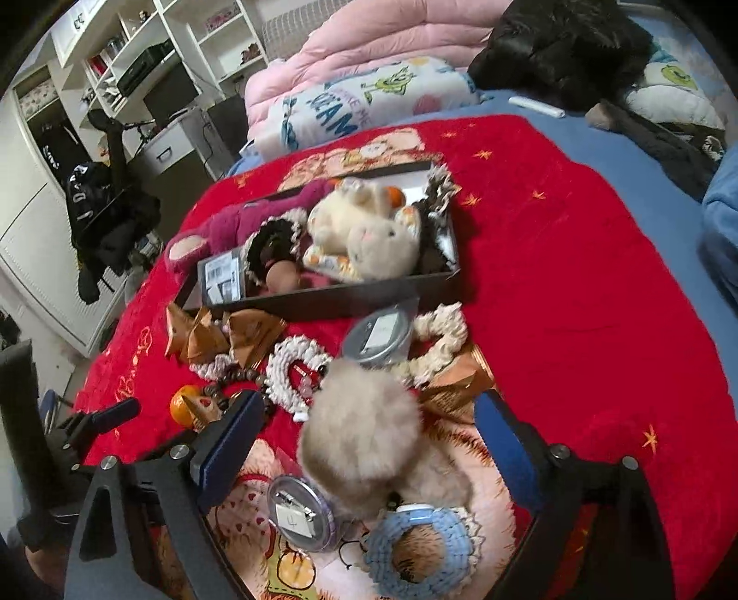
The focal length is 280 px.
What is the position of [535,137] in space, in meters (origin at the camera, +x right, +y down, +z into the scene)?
(0.286, -0.300, 0.354)

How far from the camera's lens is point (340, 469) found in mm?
115

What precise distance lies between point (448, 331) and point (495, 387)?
0.160ft

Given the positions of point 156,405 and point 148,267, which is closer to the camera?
point 156,405

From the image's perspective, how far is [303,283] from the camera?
0.845 ft

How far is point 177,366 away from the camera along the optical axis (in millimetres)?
265

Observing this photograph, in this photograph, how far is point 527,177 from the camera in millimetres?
294

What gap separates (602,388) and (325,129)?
0.743 m

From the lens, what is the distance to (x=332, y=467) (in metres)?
0.117

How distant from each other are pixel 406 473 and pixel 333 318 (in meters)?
0.154

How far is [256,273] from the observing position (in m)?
0.281

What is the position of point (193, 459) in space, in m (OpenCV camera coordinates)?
(-0.051, 0.043, 0.064)

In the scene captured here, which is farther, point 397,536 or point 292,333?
point 292,333

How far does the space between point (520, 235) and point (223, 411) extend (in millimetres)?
306

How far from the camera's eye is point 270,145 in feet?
2.035

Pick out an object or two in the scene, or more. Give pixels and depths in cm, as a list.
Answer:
- fluffy beige toy [364, 438]: 11.7 cm

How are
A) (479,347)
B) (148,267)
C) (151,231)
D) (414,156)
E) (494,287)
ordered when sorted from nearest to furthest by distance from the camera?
(479,347) < (494,287) < (414,156) < (151,231) < (148,267)

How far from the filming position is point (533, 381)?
0.161 metres
